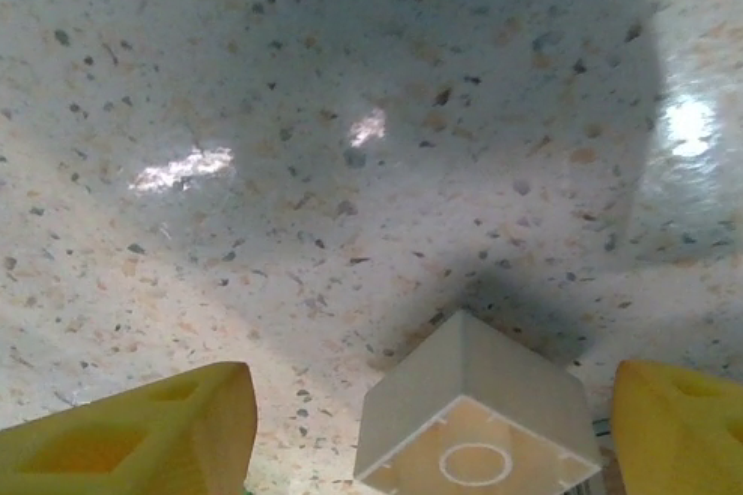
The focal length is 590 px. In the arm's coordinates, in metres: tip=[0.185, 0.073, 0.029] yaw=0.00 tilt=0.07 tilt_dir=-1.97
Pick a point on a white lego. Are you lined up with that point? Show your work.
White lego: at (474, 431)
Spot straight below the gripper: (432, 361)
Offset right in the image ≈ 0.008 m
Offset up in the image ≈ -0.013 m
Image right, in the arm's axes = (cos(yaw), sin(yaw)) = (cos(0.00), sin(0.00)) = (1.000, 0.000)
Image up, in the arm's axes = (-sin(yaw), cos(yaw)) = (0.000, 1.000)
Move = offset right · image right + offset up · image up = 0.008 · (1.000, 0.000) + (-0.013) · (0.000, 1.000) = (0.008, -0.013) m
New position = tip + move = (0.185, 0.073) + (0.008, -0.013) = (0.193, 0.060) m
Distance to move = √(0.008² + (-0.013)²) = 0.015 m
Lined up (within 0.02 m)? 0.015 < 0.02, so yes
